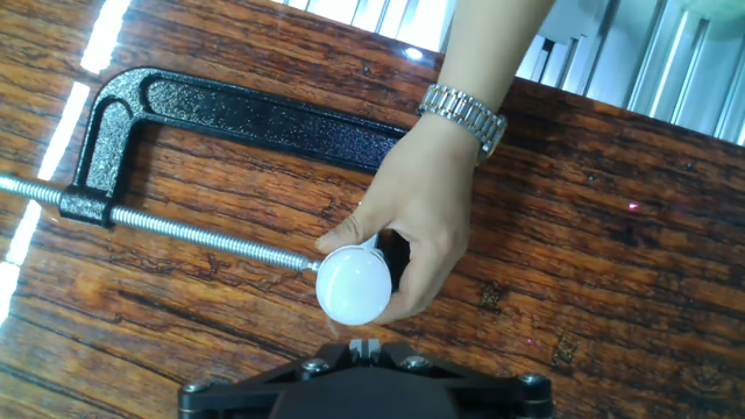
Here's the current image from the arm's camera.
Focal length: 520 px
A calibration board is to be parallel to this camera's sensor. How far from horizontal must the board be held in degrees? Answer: 1
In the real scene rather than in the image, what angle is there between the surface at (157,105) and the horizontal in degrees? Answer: 2
